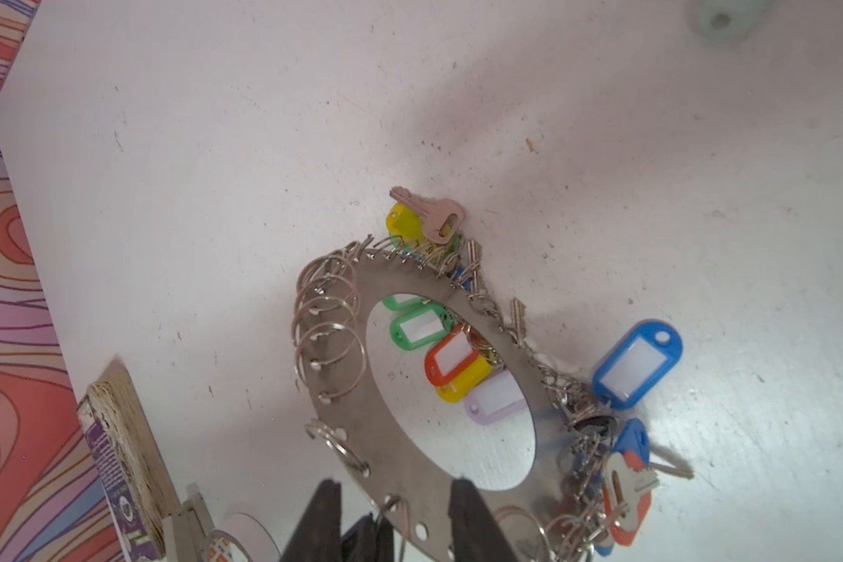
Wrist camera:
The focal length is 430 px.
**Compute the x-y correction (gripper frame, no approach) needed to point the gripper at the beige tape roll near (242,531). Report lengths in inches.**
5.7 left, then 12.0 down

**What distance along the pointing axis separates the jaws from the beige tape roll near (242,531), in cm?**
18.9

